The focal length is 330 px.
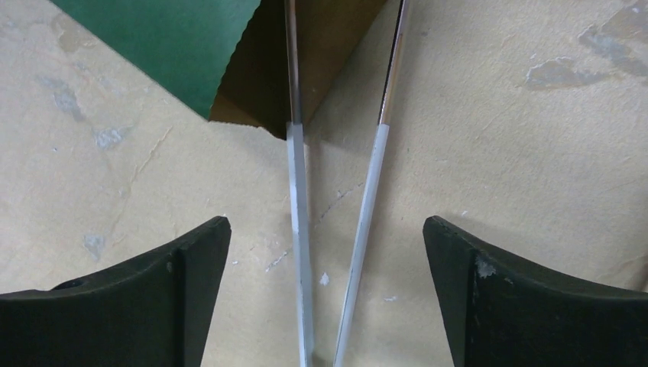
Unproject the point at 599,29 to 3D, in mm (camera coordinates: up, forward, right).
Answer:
(71, 145, 120)

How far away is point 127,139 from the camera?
7.72 inches

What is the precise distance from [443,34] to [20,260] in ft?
0.980

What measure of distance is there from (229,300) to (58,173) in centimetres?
13.8

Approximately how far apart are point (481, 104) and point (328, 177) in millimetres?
83

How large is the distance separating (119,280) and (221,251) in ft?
0.205

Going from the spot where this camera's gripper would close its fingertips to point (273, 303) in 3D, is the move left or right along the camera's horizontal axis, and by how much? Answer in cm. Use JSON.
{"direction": "left", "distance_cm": 3.1}

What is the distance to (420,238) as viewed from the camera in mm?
169

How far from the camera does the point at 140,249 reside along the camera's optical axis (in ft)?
0.661

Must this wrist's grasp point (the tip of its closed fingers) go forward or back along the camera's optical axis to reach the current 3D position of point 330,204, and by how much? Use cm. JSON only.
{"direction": "forward", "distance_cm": 2.6}

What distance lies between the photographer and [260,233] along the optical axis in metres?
0.185

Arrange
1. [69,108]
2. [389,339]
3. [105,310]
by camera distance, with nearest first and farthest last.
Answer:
[105,310], [389,339], [69,108]

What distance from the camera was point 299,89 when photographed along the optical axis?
6.37 inches

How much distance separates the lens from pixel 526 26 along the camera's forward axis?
0.150m

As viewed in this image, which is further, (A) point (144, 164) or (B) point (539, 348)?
(A) point (144, 164)

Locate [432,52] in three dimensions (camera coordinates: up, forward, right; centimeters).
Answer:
(6.6, 15.9, 5.0)

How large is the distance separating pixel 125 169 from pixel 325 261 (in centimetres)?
13.3

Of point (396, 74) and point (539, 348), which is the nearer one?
point (539, 348)

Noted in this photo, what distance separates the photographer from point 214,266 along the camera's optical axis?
0.129 m

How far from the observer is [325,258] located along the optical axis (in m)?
0.179

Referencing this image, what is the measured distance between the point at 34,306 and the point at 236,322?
0.508ft

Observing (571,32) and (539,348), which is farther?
(571,32)

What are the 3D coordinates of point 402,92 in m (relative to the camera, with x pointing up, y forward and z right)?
(0.048, 0.164, 0.036)

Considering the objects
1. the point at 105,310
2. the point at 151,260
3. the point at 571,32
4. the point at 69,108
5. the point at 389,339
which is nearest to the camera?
the point at 105,310

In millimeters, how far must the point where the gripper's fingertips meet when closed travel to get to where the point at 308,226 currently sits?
32

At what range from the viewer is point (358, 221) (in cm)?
17.4

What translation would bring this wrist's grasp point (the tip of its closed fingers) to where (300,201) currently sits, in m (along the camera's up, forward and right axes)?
(0.009, 0.027, -0.014)
